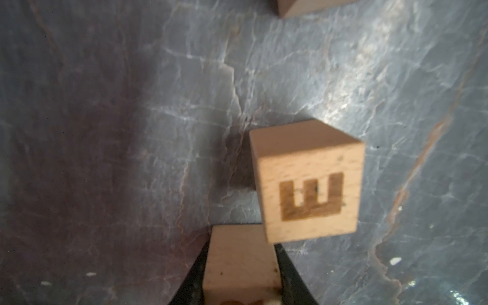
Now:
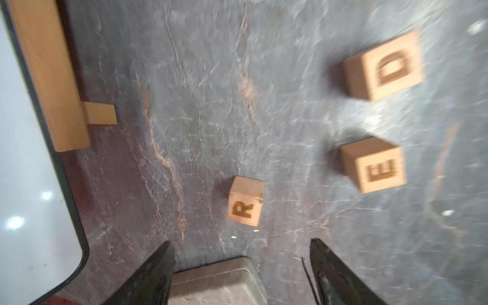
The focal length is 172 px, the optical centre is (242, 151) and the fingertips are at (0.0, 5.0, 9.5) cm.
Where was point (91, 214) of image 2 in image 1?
out of view
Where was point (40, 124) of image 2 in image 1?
out of view
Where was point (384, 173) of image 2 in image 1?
[317, 205]
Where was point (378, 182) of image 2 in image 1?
[301, 222]
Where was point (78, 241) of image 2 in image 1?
out of view
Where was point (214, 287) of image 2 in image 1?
out of view
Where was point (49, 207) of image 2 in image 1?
out of view
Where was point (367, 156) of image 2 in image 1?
[286, 158]
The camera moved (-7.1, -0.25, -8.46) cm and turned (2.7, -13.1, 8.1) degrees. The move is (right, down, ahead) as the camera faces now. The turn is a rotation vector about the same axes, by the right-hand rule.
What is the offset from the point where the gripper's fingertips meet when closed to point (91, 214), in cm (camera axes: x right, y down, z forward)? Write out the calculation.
Same point in image 1: out of view, so can't triangulate
Estimated depth ≈ 22.8 cm
Right of the camera ≈ -20.0 cm
Down from the camera ≈ 7.9 cm
Offset = (right, down, depth) - fingertips = (-20.0, 7.9, 22.8) - (0.0, 5.0, 9.5) = (-20.0, 2.9, 13.3) cm
Would the fingertips close on that exact spot? no
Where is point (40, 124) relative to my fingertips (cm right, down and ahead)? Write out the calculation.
Same point in image 1: out of view, so can't triangulate
Estimated depth ≈ 12.9 cm
Right of the camera ≈ -15.3 cm
Down from the camera ≈ -1.9 cm
Offset = (right, down, depth) - fingertips = (-15.3, -1.9, 12.9) - (0.0, 5.0, 9.5) = (-15.3, -6.9, 3.4) cm
Would the fingertips close on that exact spot? no
